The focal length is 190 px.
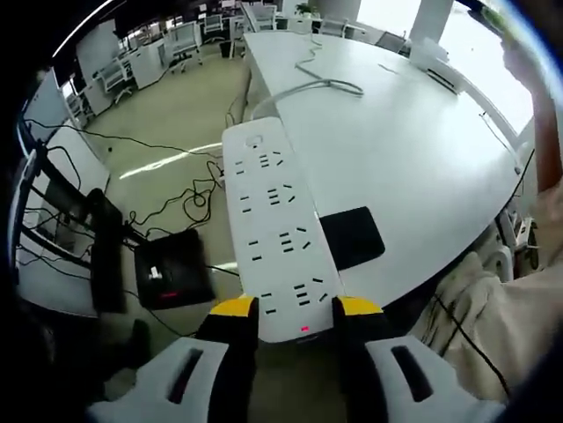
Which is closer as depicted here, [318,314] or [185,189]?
[318,314]

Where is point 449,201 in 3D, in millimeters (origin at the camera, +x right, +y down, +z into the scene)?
(231, -16, 198)

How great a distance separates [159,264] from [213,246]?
0.316 m

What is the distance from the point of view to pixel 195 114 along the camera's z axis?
1.378 metres

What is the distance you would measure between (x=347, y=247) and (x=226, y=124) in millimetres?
1483

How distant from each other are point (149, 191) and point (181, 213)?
365 mm

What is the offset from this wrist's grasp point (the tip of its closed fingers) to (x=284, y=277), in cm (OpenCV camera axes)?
(-0.4, -0.2, 0.8)

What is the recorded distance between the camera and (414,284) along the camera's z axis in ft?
0.478

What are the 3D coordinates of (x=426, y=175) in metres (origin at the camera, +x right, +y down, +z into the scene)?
(0.192, -0.053, 0.213)

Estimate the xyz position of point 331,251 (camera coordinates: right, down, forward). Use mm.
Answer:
(33, 34, 155)

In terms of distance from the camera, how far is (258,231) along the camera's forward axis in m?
0.147

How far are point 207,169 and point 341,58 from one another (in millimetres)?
993

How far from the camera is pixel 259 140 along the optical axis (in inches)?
7.48

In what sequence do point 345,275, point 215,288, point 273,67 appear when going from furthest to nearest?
point 215,288 → point 273,67 → point 345,275

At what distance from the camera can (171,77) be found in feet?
6.292

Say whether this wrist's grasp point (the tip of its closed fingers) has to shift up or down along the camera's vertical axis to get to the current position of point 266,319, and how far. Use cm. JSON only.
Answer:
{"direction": "down", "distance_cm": 2.8}

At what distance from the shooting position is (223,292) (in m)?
0.798

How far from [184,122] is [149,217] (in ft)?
3.052

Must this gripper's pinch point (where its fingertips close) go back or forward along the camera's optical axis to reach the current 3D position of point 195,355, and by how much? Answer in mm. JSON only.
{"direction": "back", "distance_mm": 74}

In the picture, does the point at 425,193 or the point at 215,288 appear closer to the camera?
the point at 425,193

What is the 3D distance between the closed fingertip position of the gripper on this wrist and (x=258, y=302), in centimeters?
2.6

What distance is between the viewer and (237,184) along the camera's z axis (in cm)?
16.6

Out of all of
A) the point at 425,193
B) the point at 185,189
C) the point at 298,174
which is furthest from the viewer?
the point at 185,189

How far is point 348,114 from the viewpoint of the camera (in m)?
0.254

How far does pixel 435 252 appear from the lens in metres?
0.162

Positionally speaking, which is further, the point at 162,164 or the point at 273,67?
the point at 162,164

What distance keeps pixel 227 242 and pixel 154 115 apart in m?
1.764
